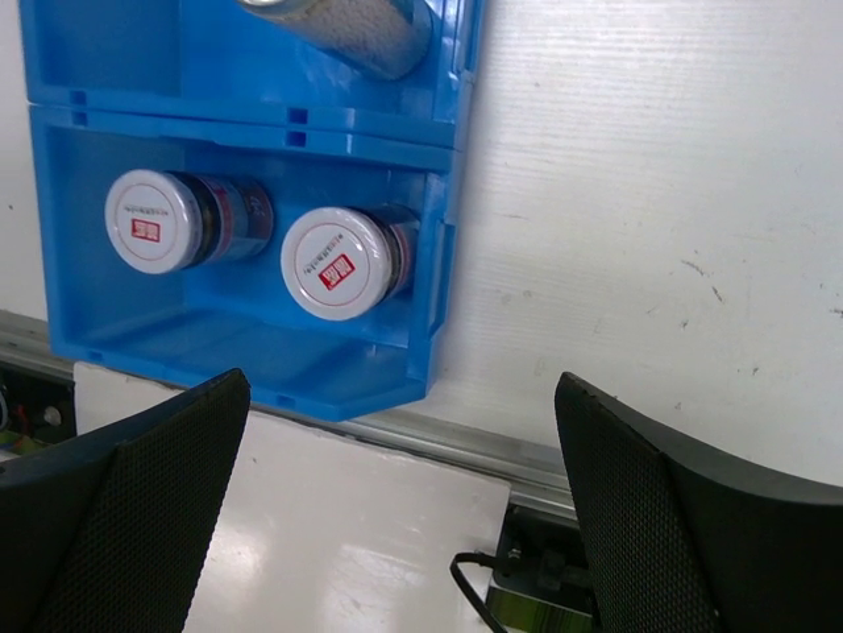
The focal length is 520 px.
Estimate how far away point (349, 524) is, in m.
0.43
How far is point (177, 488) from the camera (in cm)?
10.7
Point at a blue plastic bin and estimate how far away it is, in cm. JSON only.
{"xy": [186, 326], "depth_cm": 37.8}
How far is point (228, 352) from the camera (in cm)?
34.2
